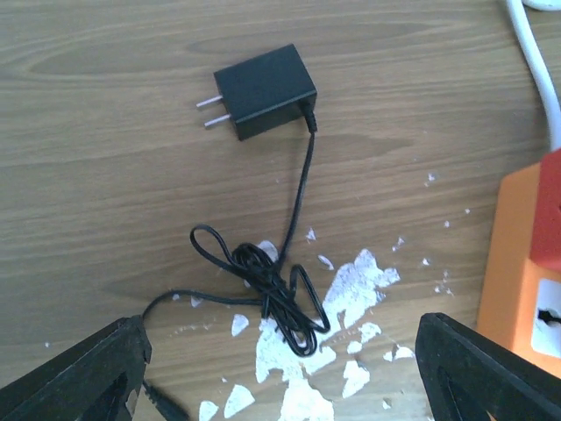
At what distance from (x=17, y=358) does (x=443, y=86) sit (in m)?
0.291

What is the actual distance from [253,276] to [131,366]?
0.300 ft

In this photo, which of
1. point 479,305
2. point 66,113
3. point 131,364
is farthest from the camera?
point 66,113

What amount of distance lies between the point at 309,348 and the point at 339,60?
17.3 cm

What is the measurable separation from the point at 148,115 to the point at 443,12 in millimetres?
203

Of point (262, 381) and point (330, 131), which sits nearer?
point (262, 381)

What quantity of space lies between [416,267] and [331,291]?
0.164 ft

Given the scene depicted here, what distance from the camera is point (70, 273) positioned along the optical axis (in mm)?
190

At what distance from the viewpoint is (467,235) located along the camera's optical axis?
19.7 centimetres

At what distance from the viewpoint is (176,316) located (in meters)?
0.187

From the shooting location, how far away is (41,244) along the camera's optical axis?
0.634ft

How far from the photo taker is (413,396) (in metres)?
0.180

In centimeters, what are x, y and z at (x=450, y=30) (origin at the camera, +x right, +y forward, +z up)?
(11.2, 22.3, 12.0)

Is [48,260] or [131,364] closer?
[131,364]

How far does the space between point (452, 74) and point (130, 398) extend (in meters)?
0.240

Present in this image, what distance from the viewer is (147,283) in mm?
190

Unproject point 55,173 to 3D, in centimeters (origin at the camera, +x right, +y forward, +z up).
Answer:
(-13.2, 20.1, 2.4)

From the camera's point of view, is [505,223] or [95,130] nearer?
[505,223]

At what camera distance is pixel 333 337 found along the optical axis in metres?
0.186

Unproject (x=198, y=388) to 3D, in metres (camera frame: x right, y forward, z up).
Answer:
(-0.042, 0.180, -0.092)

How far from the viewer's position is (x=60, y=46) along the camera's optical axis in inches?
8.56

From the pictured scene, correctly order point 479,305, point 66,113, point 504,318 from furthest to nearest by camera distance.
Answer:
point 66,113 > point 479,305 > point 504,318

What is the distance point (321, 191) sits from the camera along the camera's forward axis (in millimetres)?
201
